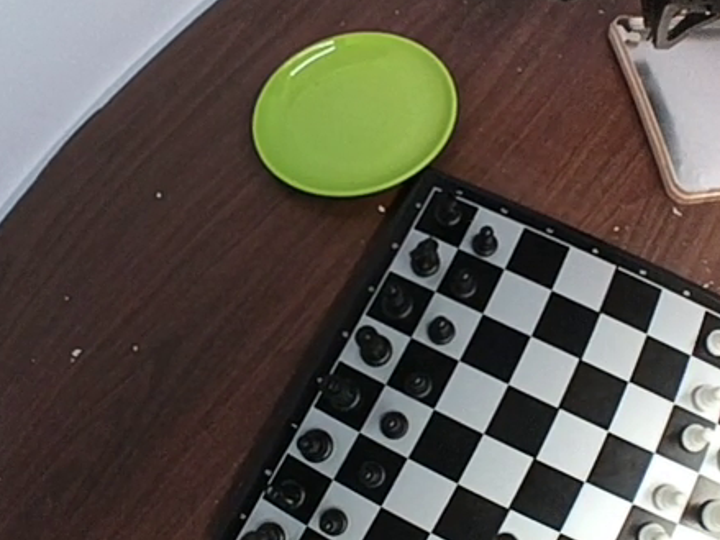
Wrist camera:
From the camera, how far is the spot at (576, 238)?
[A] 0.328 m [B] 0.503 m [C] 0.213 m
[A]
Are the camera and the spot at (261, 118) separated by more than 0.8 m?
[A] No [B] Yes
[A]
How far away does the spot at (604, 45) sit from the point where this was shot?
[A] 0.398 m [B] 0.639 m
[A]
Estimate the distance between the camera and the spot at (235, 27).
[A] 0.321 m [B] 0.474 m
[B]
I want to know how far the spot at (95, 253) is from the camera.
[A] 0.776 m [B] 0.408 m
[B]
